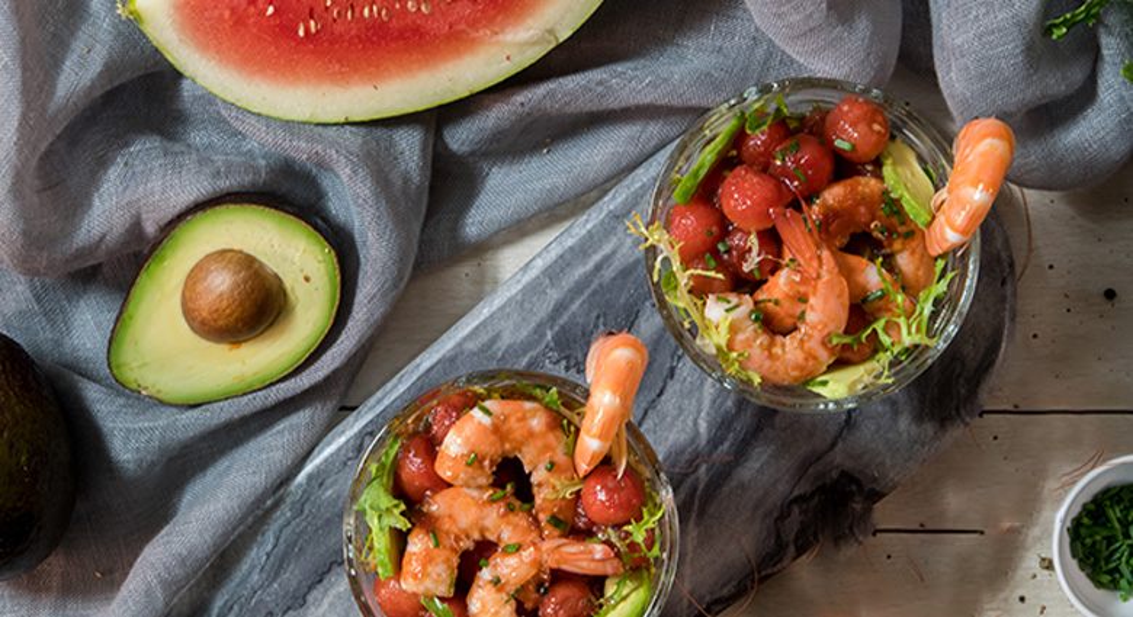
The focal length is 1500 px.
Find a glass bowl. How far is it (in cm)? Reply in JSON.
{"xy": [798, 105], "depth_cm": 55.7}
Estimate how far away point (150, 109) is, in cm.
61.7
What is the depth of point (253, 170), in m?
0.604
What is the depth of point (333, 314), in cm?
60.0
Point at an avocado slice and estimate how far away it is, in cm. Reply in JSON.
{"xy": [224, 360], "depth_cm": 60.0}
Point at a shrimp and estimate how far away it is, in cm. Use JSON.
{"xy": [811, 327], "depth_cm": 52.2}
